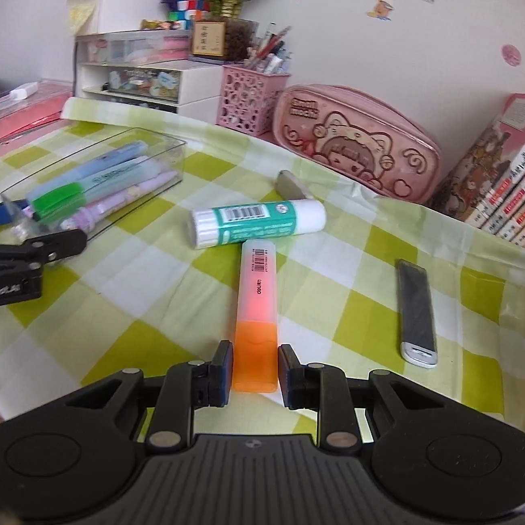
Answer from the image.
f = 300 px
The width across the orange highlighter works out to 2.1cm.
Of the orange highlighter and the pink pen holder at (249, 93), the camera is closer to the orange highlighter.
